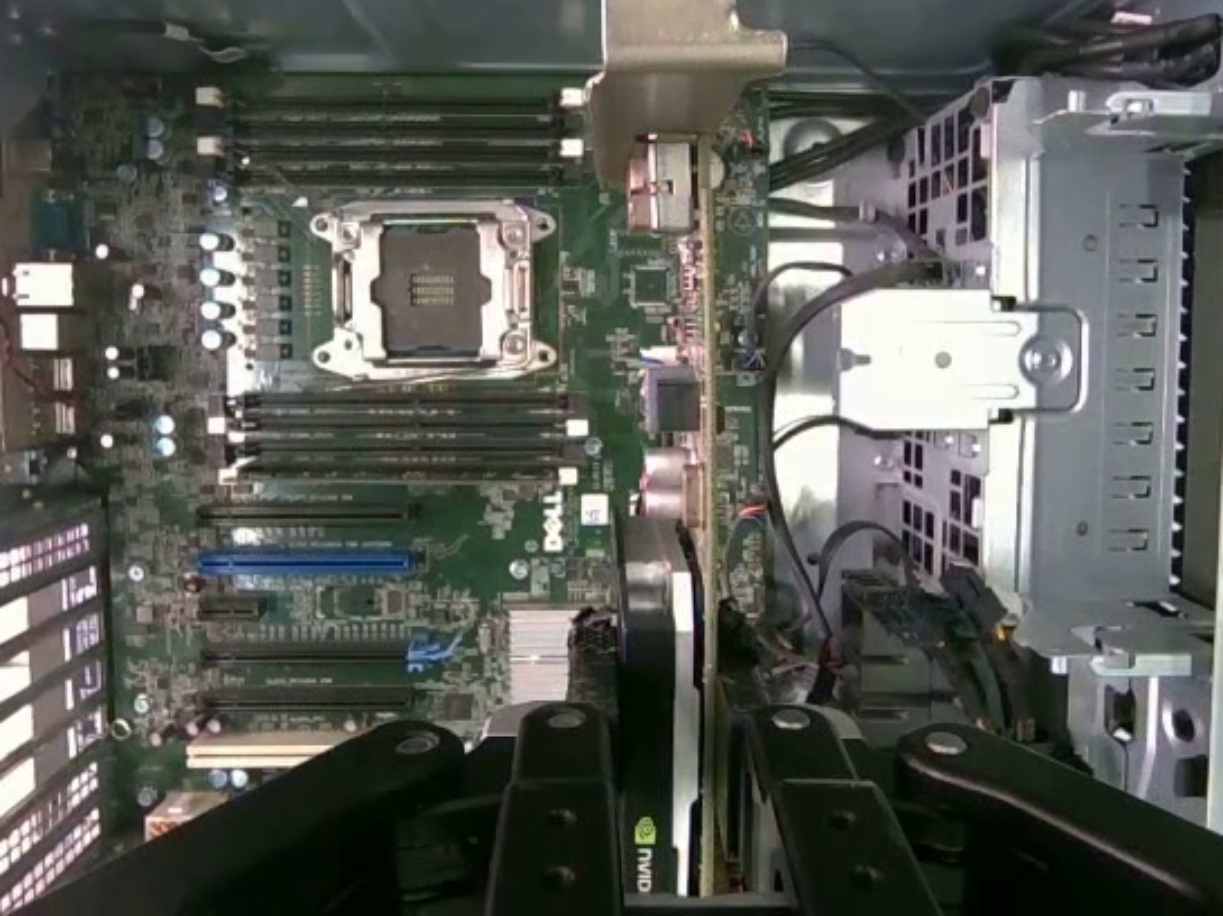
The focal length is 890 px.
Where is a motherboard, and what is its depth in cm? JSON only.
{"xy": [393, 364], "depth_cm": 37.6}
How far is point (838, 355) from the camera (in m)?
0.307
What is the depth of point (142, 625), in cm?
38.2
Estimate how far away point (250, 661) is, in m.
0.382
